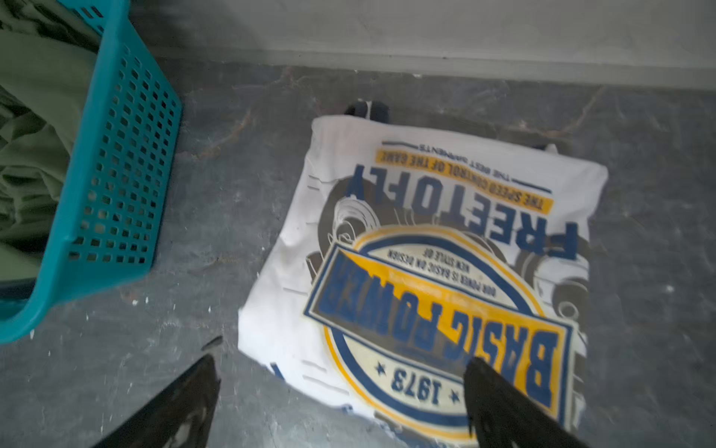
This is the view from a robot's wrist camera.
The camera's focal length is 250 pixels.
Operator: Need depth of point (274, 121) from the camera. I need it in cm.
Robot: Somewhere near 27.1 cm.
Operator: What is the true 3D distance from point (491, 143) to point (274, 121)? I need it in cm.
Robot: Somewhere around 21.1 cm.
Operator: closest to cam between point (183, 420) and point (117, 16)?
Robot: It looks like point (183, 420) is nearer.
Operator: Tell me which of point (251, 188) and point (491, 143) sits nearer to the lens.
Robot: Point (491, 143), I think.
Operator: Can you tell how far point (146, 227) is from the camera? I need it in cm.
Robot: It's roughly 24.7 cm from the lens.
